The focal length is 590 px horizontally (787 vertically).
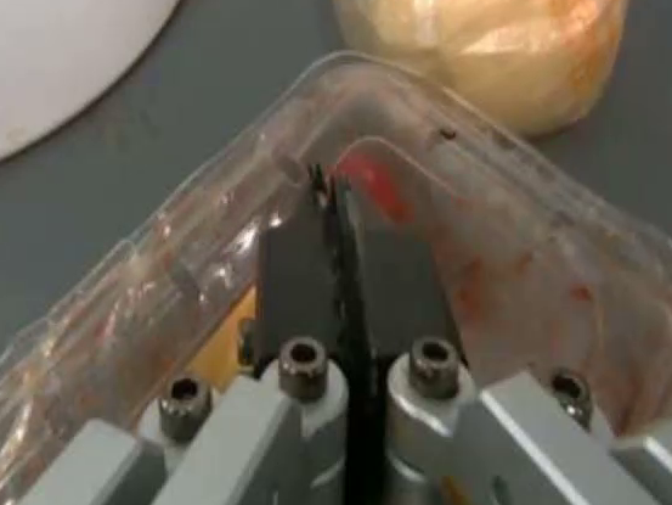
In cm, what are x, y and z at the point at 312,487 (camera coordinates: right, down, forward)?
(-0.4, 2.6, 9.1)

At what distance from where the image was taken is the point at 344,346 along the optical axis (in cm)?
10.4

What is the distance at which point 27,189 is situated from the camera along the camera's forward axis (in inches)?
7.34

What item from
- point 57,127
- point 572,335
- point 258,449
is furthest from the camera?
point 57,127

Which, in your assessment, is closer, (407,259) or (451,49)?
(407,259)

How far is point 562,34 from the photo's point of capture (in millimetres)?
161

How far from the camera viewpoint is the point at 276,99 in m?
0.198

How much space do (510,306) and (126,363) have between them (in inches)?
4.09

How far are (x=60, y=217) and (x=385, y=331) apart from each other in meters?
0.125

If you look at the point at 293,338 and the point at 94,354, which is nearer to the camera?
the point at 293,338

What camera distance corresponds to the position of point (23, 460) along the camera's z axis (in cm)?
14.7

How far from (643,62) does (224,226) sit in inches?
5.55

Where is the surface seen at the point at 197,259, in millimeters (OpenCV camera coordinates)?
(-41, 1, 170)

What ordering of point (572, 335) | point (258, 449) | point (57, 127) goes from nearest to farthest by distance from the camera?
point (258, 449)
point (572, 335)
point (57, 127)

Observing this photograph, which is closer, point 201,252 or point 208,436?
point 208,436

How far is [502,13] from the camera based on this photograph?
0.157m

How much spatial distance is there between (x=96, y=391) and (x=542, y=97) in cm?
13.8

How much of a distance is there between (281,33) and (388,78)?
0.183 feet

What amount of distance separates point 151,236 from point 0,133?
63 mm

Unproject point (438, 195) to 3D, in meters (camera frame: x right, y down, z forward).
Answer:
(0.028, -0.012, 0.171)

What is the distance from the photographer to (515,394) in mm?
81

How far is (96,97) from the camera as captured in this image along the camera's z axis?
0.672ft

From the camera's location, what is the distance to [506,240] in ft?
0.544
